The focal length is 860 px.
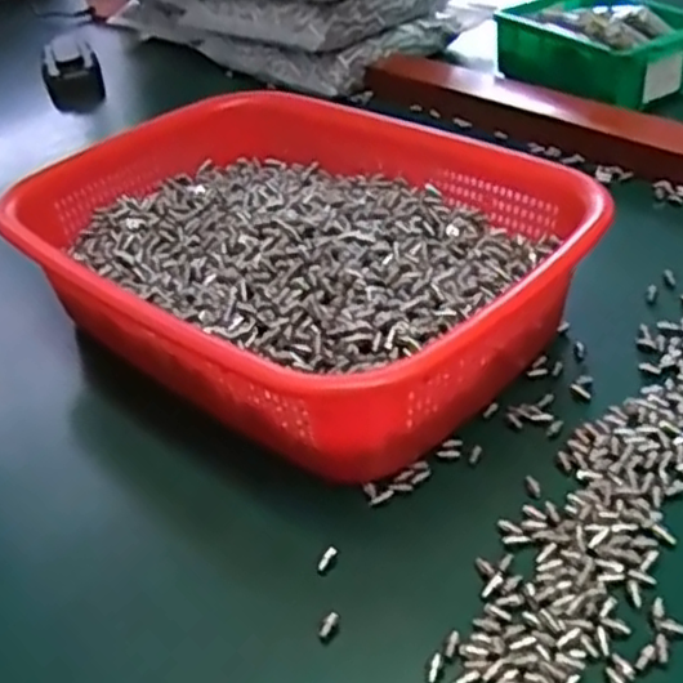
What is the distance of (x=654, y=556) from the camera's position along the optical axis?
320 millimetres

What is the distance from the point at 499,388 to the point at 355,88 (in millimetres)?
407

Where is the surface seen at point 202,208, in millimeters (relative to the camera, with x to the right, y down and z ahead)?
(-79, -76, 489)

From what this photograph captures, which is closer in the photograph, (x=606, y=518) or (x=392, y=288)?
(x=606, y=518)

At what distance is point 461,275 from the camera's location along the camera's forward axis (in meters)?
0.409

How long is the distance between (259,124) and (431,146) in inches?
4.84

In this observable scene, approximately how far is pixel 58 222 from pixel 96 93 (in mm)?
406

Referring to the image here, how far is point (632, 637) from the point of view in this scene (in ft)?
0.966

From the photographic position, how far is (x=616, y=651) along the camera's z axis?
290 mm

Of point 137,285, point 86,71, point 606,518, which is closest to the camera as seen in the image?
point 606,518

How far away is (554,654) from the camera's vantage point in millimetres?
289

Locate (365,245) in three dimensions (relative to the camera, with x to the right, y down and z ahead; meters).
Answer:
(0.012, -0.047, 0.423)

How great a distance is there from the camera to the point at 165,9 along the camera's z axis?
0.876 m

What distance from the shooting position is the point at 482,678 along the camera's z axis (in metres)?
0.286

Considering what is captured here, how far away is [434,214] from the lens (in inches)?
18.24

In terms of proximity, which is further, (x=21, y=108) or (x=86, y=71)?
(x=21, y=108)

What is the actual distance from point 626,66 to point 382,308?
0.333m

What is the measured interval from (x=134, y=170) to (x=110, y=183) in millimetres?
20

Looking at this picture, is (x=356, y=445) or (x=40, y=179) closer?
(x=356, y=445)

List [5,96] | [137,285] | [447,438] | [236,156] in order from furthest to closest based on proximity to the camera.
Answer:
[5,96], [236,156], [137,285], [447,438]

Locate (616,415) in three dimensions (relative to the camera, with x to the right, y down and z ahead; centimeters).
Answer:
(12.2, 3.3, 38.1)

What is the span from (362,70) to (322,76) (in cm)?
3.9

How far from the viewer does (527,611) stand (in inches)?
11.98
